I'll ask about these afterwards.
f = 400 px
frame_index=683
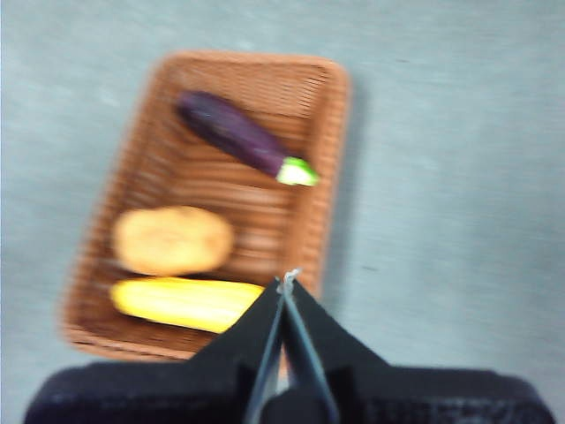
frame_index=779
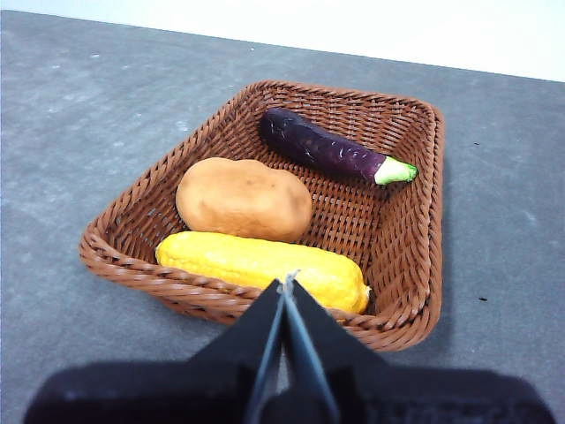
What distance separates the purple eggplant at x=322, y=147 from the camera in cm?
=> 33.9 centimeters
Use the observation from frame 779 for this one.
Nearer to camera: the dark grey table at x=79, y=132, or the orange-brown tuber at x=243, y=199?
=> The orange-brown tuber
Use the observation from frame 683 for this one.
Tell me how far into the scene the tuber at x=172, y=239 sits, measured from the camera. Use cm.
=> 31.4 centimeters
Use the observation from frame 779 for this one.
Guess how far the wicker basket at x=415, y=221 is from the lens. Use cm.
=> 24.6 centimeters
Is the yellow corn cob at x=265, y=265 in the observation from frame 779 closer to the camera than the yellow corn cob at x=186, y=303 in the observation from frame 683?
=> Yes
